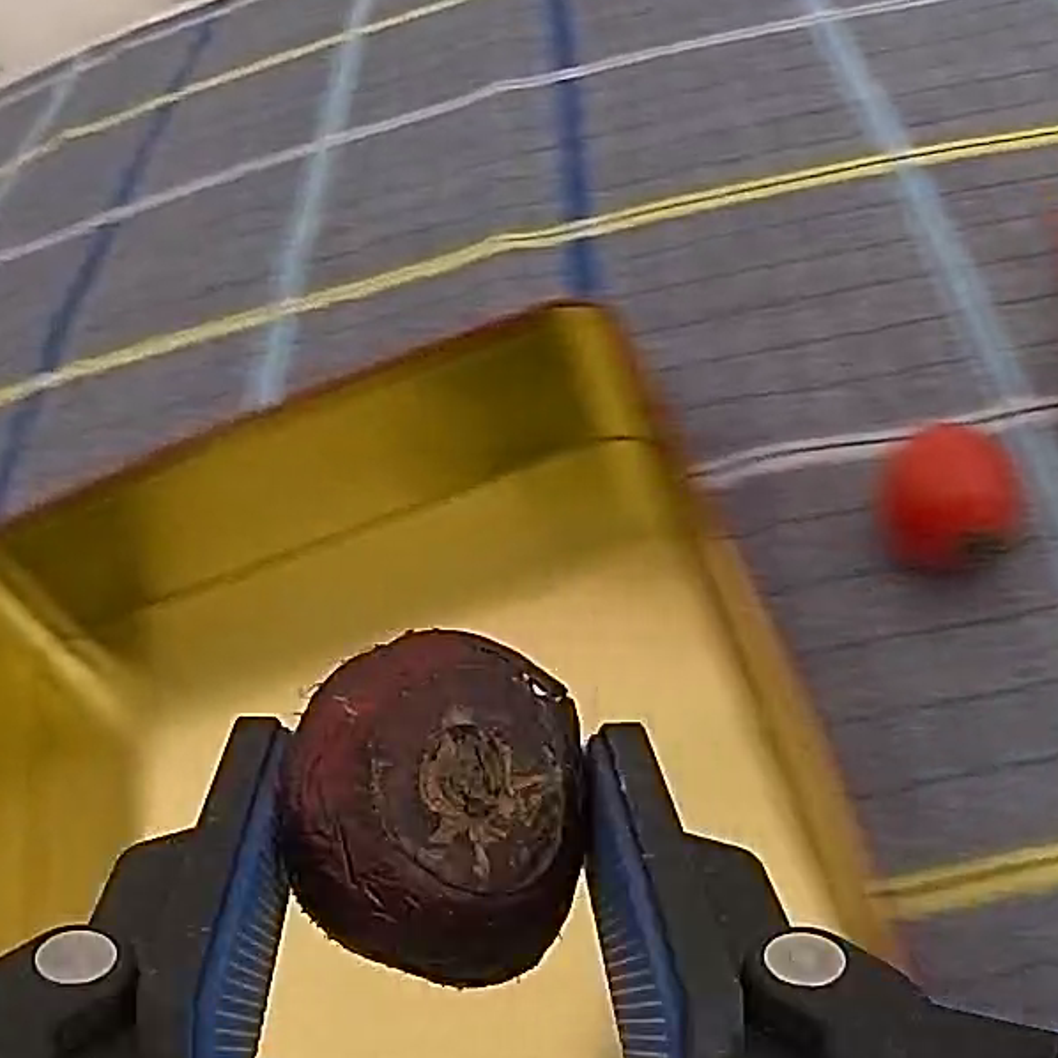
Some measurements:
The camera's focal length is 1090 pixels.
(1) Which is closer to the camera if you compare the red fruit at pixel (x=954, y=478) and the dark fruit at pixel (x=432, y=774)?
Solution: The dark fruit
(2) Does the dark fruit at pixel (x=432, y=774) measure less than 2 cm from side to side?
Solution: Nope
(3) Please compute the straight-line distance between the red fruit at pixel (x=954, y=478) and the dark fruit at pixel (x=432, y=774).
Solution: 15.0 cm
